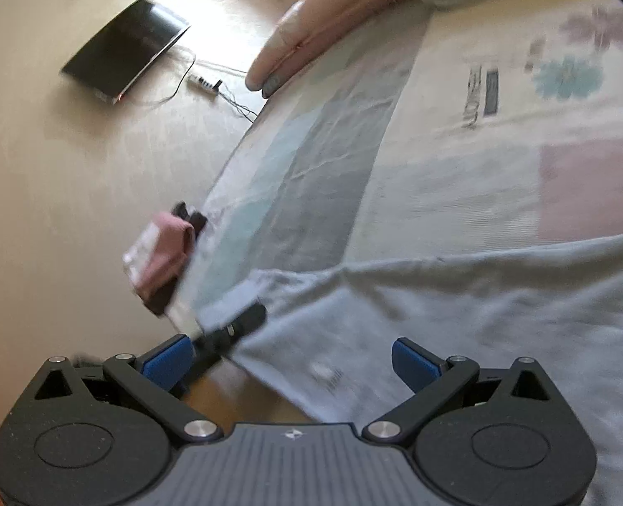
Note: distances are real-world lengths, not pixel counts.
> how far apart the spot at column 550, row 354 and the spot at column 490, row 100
Approximately 0.228 metres.
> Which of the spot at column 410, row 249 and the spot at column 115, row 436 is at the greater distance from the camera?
The spot at column 410, row 249.
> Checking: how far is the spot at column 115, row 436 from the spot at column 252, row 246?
Approximately 0.436 metres.
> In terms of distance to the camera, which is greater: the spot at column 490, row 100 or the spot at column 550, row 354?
The spot at column 490, row 100.
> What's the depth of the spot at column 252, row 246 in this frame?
Approximately 0.475 metres.
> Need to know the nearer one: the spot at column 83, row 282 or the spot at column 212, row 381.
The spot at column 212, row 381.
